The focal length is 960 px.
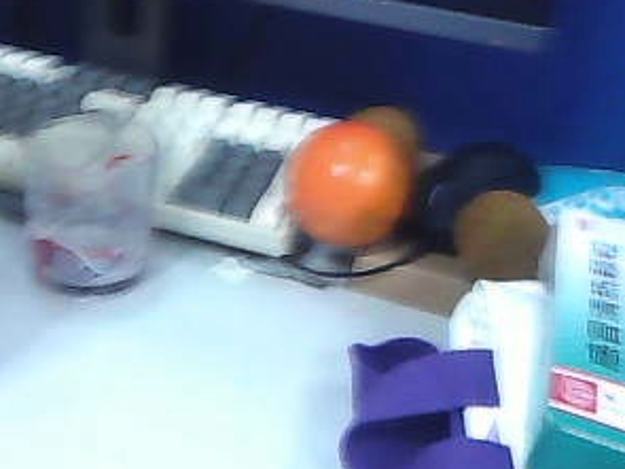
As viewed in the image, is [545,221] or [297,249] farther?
[297,249]

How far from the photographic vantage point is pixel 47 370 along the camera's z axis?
522mm

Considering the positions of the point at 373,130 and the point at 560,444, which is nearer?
the point at 560,444

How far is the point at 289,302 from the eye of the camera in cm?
60.4

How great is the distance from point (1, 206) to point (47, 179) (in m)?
0.122

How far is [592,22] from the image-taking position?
67.0 cm

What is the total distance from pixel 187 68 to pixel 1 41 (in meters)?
0.183

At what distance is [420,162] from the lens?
0.698 m

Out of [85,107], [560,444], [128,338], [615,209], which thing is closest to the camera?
[560,444]

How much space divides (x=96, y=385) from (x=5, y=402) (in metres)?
0.047

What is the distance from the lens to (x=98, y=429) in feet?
1.605

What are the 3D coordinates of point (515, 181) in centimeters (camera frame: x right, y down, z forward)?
(13.1, -3.5, 62.7)

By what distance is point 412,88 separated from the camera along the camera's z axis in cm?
72.9

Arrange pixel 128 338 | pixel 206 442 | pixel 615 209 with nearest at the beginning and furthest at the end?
pixel 206 442 → pixel 128 338 → pixel 615 209

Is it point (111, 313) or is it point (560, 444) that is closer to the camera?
point (560, 444)

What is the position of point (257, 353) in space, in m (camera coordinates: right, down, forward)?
(-0.032, 0.067, 0.556)

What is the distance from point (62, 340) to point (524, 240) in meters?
0.264

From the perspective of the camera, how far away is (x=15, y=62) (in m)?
0.737

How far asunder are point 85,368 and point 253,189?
0.564ft

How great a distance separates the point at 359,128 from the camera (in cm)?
59.9

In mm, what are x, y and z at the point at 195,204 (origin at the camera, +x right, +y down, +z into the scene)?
(-76, -19, 624)

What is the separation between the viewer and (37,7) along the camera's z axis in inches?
31.45

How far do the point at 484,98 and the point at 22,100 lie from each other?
0.343 metres
